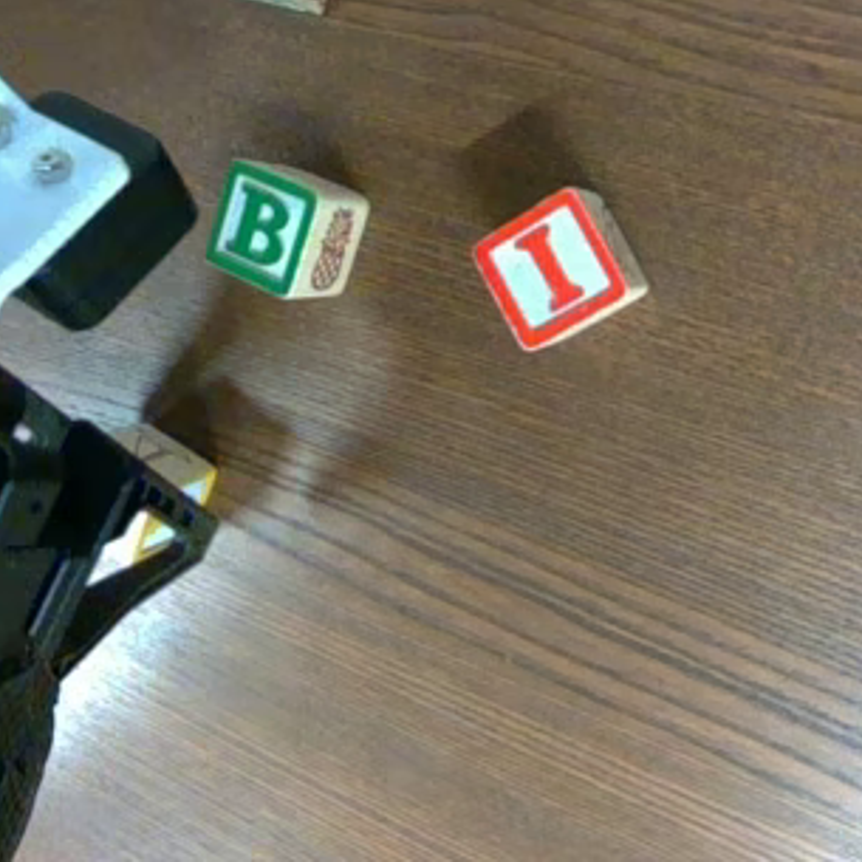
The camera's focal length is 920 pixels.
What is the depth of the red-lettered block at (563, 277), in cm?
21.7
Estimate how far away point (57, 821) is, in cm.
33.7
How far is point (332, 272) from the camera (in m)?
0.264
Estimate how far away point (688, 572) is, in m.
0.246
